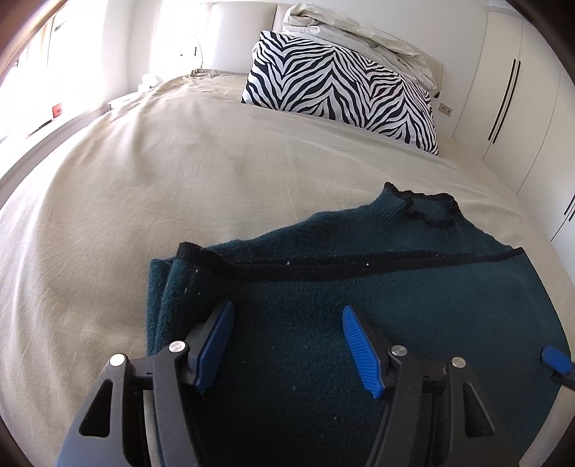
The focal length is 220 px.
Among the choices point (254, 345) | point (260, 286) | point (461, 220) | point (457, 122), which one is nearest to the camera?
point (254, 345)

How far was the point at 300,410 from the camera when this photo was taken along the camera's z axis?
81 mm

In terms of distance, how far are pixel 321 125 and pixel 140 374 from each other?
47.7 cm

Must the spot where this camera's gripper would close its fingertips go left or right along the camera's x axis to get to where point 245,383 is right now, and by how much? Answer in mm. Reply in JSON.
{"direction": "left", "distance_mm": 19}

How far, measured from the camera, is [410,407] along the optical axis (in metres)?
0.043

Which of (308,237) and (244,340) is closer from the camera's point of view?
(244,340)

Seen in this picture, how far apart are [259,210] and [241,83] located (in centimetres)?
99.1

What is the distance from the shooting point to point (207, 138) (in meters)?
0.265

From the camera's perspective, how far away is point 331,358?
100 mm

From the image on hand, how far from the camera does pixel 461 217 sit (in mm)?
217

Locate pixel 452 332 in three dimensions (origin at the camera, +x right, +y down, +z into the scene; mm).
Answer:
(117, 60, 117)

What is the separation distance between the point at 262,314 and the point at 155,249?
0.085 m

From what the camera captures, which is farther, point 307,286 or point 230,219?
point 230,219

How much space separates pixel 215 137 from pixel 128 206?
17.4cm

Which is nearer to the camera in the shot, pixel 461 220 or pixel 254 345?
pixel 254 345

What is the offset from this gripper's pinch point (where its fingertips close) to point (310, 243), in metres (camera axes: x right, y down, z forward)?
(0.015, -0.039, 0.020)

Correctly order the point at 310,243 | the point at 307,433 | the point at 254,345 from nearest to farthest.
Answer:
1. the point at 307,433
2. the point at 254,345
3. the point at 310,243

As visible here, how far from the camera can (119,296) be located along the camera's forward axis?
10.1cm

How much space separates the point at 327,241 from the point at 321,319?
0.195 feet

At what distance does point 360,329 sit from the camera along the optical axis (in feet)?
0.296

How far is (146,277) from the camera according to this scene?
114 mm

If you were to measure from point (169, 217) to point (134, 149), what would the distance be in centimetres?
17.6

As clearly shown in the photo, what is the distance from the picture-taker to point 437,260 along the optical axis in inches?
6.42

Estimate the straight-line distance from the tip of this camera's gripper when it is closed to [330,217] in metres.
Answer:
0.076

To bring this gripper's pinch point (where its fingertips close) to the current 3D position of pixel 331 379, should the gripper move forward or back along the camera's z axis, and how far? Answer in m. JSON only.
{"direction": "back", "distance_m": 0.038}

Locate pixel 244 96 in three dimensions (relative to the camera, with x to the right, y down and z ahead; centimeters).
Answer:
(-11.5, -40.4, 47.6)

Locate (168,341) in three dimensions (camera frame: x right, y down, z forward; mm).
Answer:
(-54, 42, 83)
